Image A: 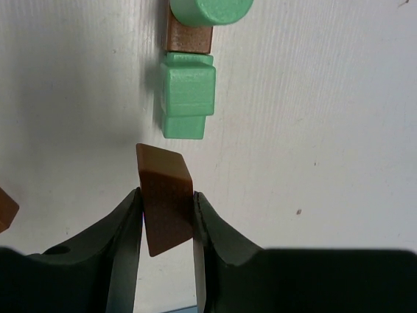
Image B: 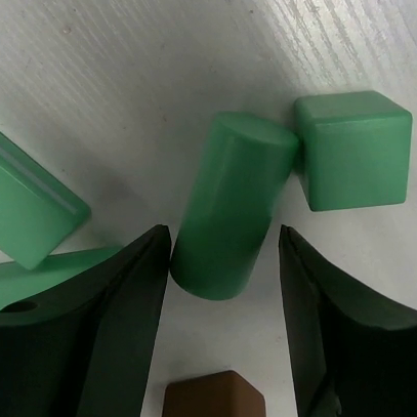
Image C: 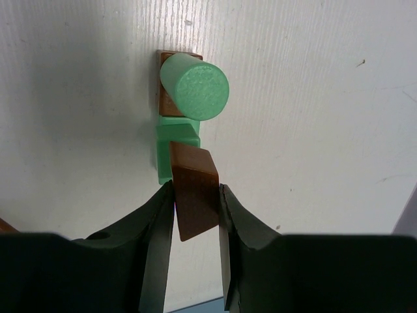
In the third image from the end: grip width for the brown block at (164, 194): 0.9 inches
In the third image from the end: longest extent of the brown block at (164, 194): 2.0 inches
